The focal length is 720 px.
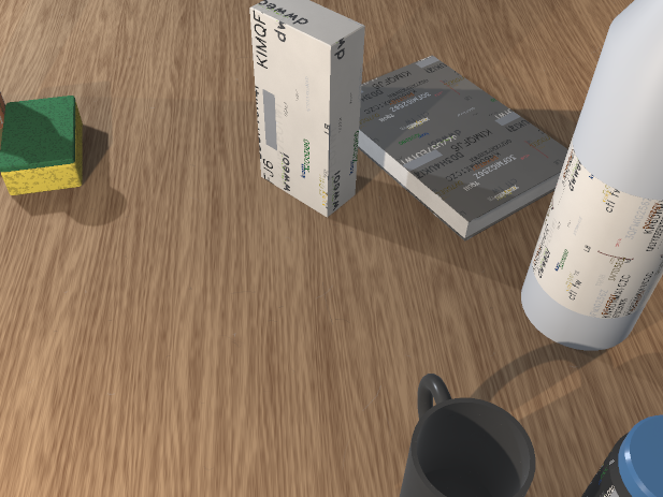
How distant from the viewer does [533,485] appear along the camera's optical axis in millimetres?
468

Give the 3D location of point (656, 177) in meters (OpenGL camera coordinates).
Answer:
(0.187, 0.041, -0.416)

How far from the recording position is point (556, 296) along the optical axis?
0.519 metres

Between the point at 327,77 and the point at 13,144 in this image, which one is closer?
the point at 327,77

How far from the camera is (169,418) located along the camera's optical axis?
496mm

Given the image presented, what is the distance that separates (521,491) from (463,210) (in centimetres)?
28.1

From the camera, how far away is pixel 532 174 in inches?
25.21

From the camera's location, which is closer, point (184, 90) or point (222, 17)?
point (184, 90)

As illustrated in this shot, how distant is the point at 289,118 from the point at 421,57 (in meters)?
0.280

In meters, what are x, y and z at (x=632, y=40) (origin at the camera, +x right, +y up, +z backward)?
(0.161, 0.111, -0.387)

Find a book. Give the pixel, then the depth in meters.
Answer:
(456,146), 0.665 meters

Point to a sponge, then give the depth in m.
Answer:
(42, 145), 0.638 m

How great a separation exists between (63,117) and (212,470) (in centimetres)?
36.9

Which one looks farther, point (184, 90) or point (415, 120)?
point (184, 90)

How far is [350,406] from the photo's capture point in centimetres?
50.5

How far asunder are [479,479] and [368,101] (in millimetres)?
386

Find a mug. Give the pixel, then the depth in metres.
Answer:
(464,454), 0.453 metres

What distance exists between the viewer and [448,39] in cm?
83.4

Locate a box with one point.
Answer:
(307,99)

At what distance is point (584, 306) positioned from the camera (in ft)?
1.667

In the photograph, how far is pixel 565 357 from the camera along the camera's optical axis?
53.7cm
